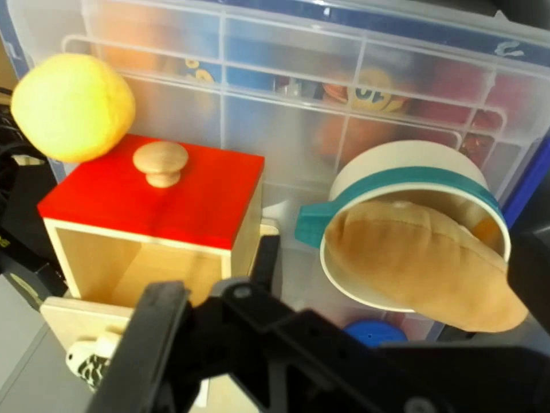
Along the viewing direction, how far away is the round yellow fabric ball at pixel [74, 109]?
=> About 24.1 centimetres
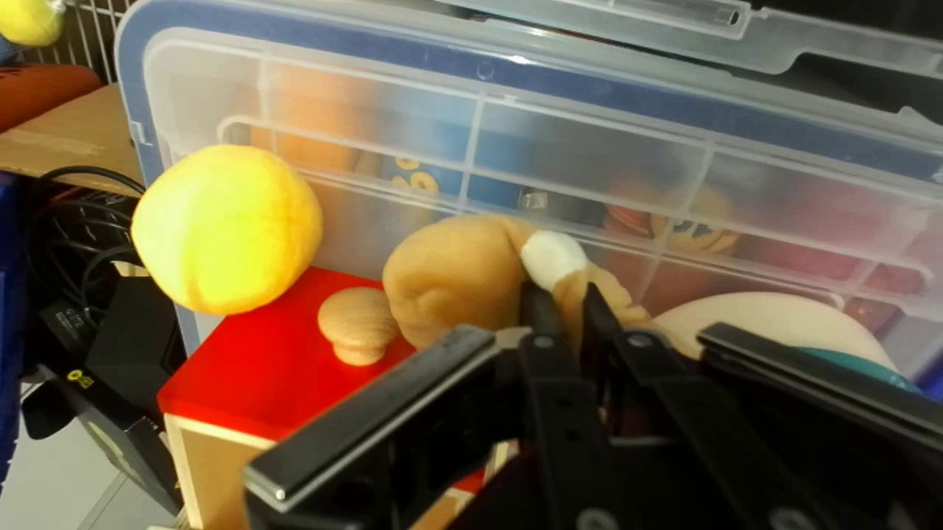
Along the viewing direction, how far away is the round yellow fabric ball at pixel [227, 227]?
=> About 18.7 centimetres
